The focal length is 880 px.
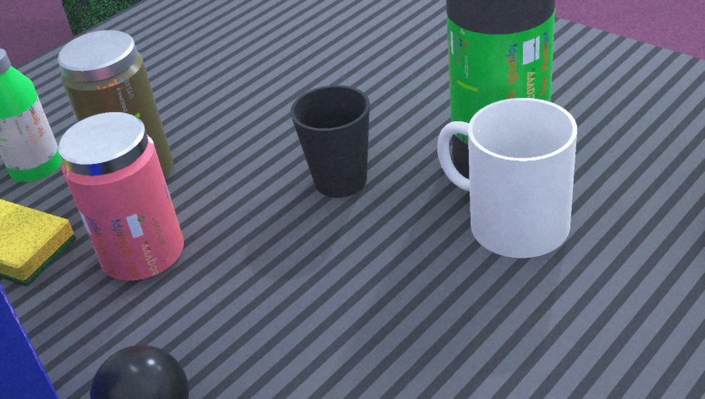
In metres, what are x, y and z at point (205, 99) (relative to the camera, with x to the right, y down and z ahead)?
(-0.159, -0.109, 0.952)

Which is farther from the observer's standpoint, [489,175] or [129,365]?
[489,175]

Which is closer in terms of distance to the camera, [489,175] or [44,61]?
[489,175]

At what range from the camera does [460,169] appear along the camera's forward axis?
0.803m

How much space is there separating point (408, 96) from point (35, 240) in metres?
0.394

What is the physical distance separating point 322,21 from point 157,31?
20.7cm

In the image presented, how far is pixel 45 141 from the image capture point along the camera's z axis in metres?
0.859

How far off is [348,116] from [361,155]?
1.81 inches

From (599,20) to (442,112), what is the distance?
1.664 meters

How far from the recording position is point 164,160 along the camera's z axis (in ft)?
2.737

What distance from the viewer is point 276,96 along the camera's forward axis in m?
0.942

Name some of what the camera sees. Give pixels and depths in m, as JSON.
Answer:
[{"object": "jar", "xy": [121, 195], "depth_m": 0.681}]

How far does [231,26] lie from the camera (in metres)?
1.072

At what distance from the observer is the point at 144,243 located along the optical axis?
716 millimetres

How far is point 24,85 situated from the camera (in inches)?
32.53

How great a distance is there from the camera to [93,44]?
0.776 meters

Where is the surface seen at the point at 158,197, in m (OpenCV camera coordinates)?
(-0.157, -0.002, 0.708)

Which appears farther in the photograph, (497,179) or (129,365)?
(497,179)
